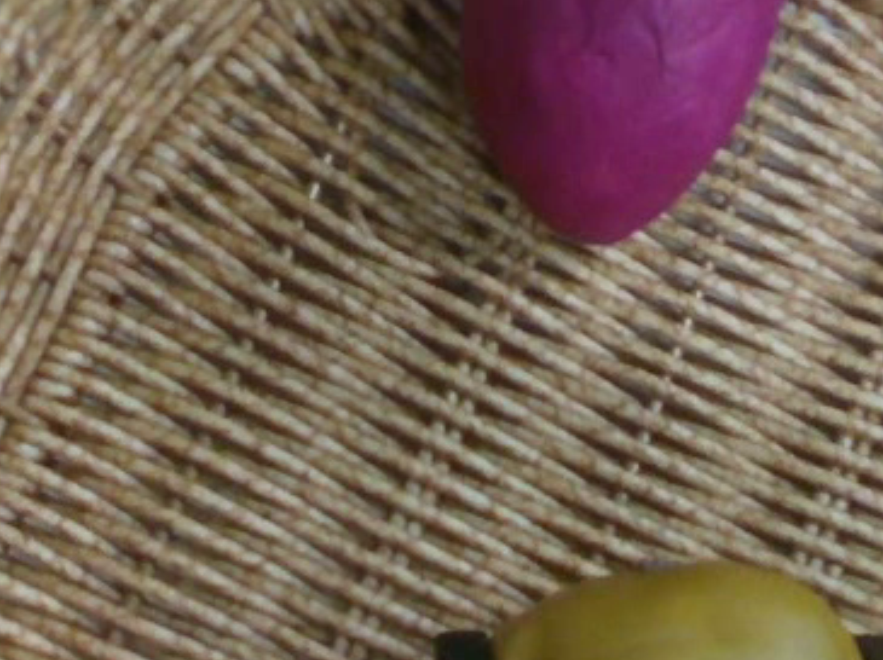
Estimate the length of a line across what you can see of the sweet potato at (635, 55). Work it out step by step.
Actual size ≈ 4.2 cm
Endpoints: (463, 55), (765, 55)
Size in pixels = 765 − 463 = 302 px
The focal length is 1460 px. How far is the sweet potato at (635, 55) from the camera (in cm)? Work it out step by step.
Distance from the camera = focal length × actual size ÷ size in pixels = 1460 × 4.2 ÷ 302 = 20.3 cm
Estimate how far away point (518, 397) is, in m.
0.229
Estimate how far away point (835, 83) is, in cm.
23.9
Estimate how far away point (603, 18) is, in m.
0.194
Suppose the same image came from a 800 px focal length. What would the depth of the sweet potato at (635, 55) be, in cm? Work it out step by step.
Distance from the camera = focal length × actual size ÷ size in pixels = 800 × 4.2 ÷ 302 = 11.1 cm
